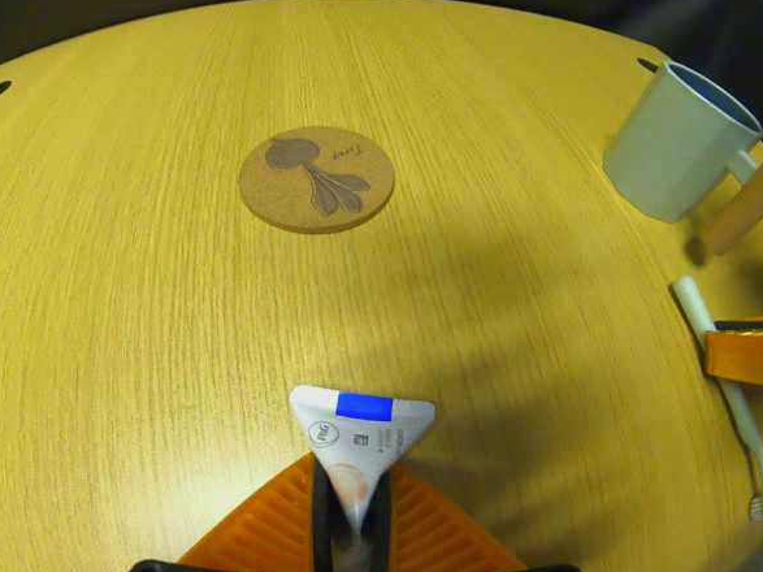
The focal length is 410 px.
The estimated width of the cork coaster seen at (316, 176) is 8.2 centimetres.
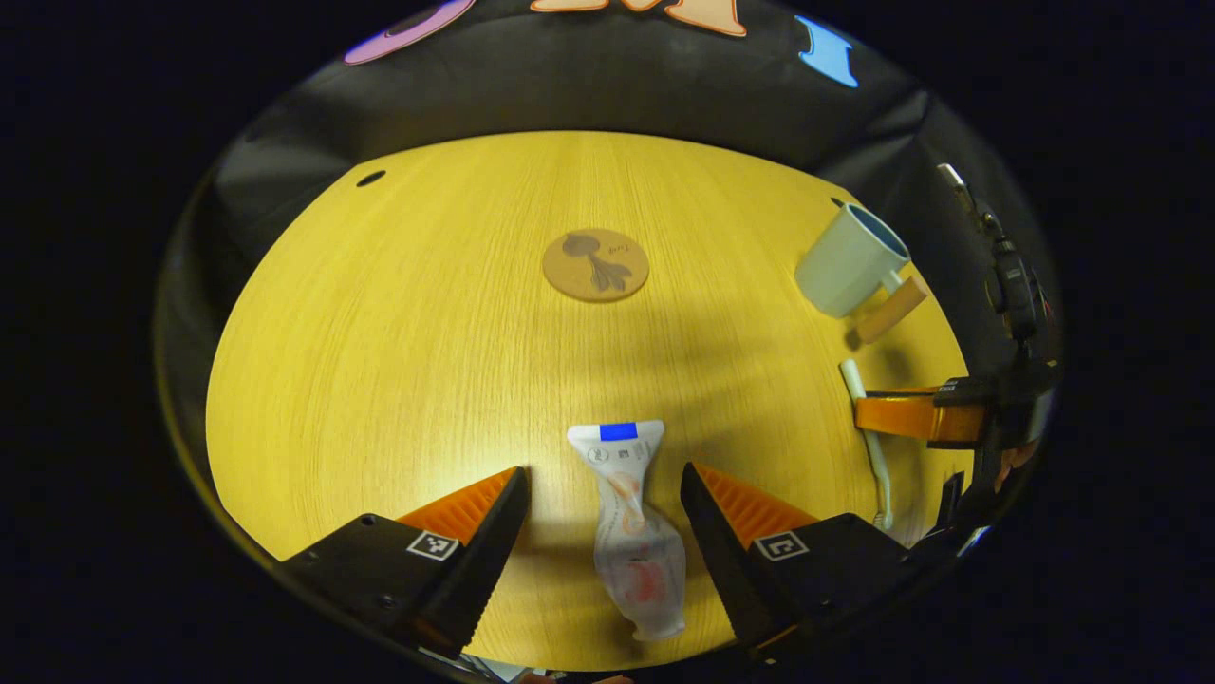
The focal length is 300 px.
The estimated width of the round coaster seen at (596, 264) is 8.2 centimetres.
